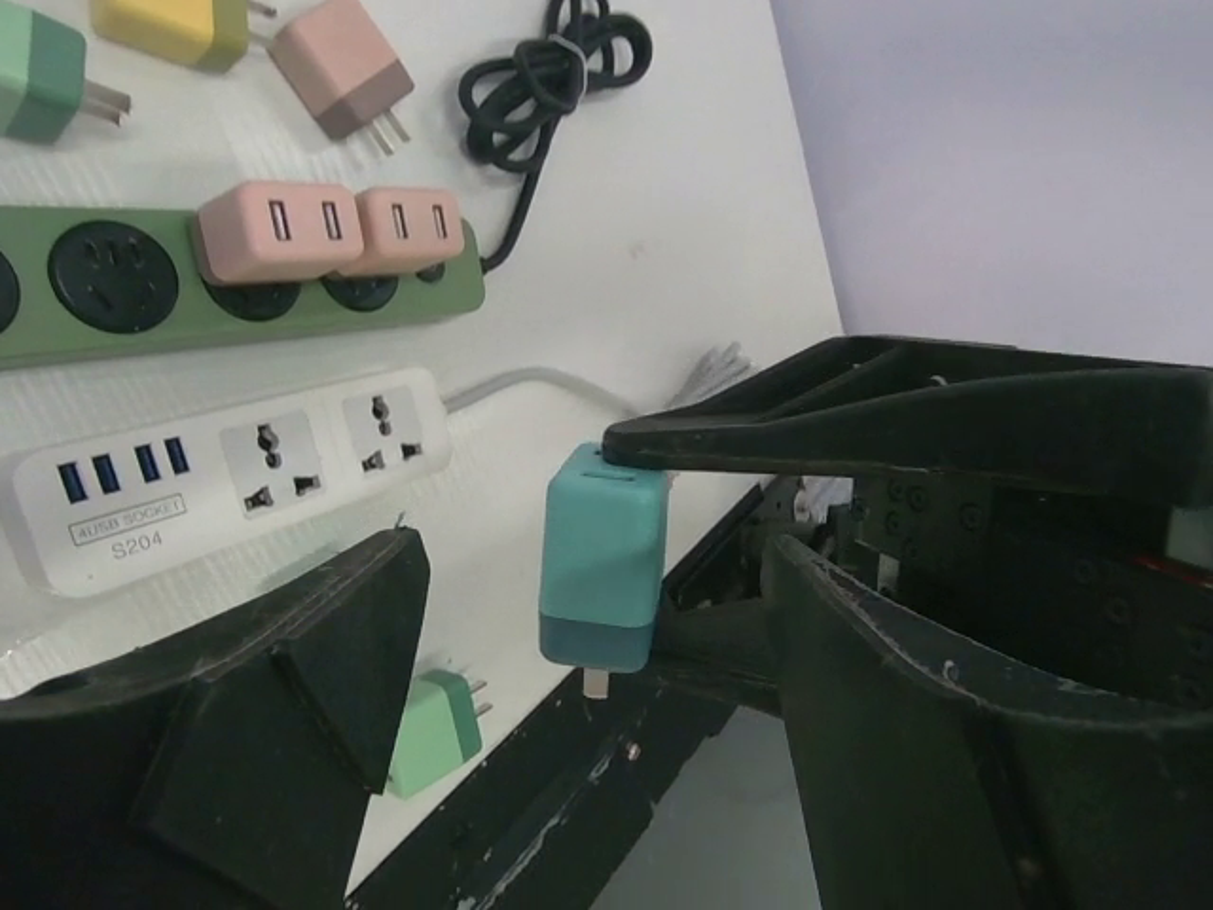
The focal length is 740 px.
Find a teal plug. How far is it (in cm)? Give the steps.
Pixel: (603, 531)
Opposite edges: (595, 667), (610, 465)
Apparent span = √((610 − 595)² + (667 − 465)²) = 203 px
Actual span ≈ 4.8 cm
Distance from the camera = focal length × actual span ÷ apparent span = 740 × 4.8 ÷ 203 = 17.5 cm
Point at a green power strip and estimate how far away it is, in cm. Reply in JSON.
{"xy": [99, 283], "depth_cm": 23.6}
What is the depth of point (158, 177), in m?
0.275
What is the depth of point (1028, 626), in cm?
16.6
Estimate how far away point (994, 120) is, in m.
0.604
